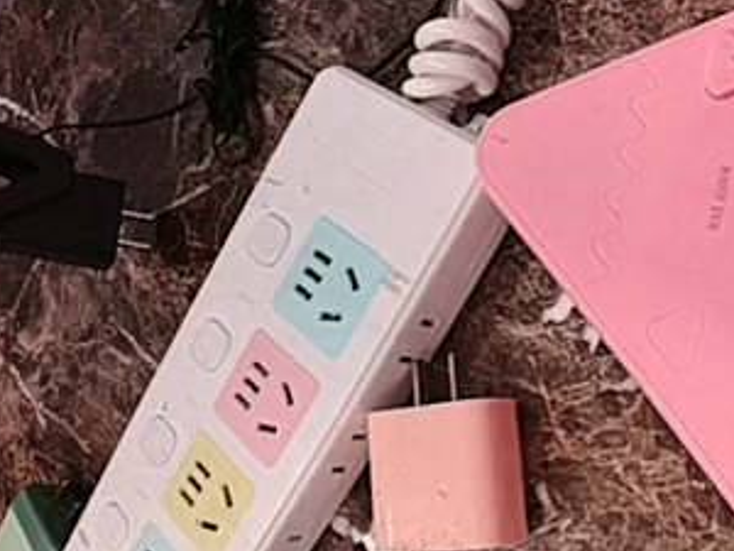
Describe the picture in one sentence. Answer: A white power strip with pastel-coloured sockets lies on a brown marbled surface, with a pink charger, a black plug and a flat pink object around it.
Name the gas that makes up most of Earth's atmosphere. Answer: Nitrogen makes up most of Earth's atmosphere.
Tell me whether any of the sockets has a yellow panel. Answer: Yes, one does.
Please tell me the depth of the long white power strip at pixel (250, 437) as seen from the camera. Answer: 26.4 cm.
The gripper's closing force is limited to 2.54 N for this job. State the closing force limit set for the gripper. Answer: 2.54 N
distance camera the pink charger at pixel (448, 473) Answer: 22.6 cm.
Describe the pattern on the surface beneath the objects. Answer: It has a dark brown marbled pattern with lighter veins.
